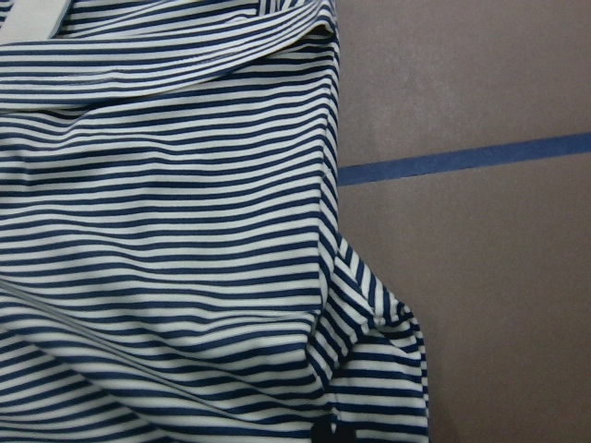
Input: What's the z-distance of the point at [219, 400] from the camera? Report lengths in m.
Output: Approximately 0.169 meters.
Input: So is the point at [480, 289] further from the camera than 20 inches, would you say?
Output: No.
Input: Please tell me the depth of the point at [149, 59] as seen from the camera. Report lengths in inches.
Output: Approximately 9.3 inches.
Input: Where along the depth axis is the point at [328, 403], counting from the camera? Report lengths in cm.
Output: Approximately 16.7 centimeters.
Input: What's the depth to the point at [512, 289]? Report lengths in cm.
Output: Approximately 17.9 centimeters.
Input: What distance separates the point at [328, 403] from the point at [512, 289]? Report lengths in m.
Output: Approximately 0.090 meters.
